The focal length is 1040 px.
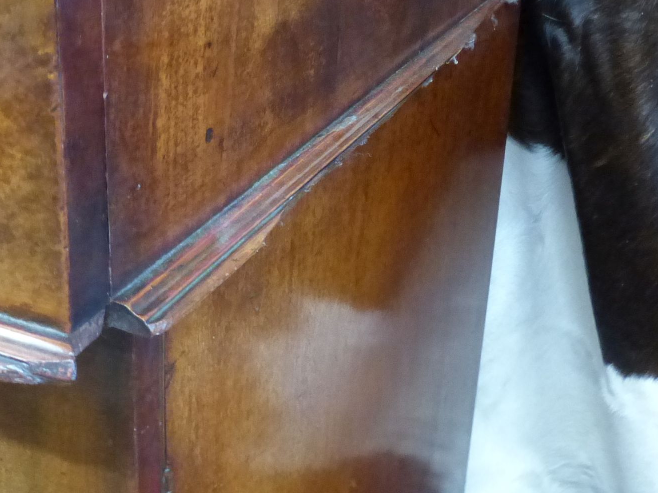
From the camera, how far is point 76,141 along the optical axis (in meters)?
0.27

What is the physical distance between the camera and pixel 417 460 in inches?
26.3

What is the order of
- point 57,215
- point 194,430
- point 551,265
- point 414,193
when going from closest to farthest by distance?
point 57,215, point 194,430, point 414,193, point 551,265

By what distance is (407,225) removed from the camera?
54 centimetres

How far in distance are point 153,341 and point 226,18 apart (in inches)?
3.9

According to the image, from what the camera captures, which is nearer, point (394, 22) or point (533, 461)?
point (394, 22)

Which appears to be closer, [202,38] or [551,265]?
[202,38]

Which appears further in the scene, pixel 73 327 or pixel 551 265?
pixel 551 265

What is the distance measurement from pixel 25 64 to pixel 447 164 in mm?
366

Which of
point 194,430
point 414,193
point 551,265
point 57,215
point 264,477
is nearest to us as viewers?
point 57,215

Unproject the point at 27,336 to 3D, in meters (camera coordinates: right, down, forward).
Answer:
(-0.08, 0.02, 0.29)

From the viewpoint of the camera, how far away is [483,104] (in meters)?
0.66

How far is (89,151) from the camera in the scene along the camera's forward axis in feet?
0.90

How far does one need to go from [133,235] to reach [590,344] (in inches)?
22.7

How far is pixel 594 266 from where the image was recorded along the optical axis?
0.74 meters

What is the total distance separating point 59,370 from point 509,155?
54 centimetres

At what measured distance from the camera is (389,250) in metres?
0.52

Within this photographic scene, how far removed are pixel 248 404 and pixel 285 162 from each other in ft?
0.30

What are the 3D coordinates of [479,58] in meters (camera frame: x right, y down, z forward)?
(0.09, -0.11, 0.61)

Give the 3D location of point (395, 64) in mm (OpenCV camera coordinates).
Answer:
(31, -84, 476)

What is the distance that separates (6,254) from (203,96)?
0.24ft

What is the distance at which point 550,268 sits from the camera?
0.81m

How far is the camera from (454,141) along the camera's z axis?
600 millimetres
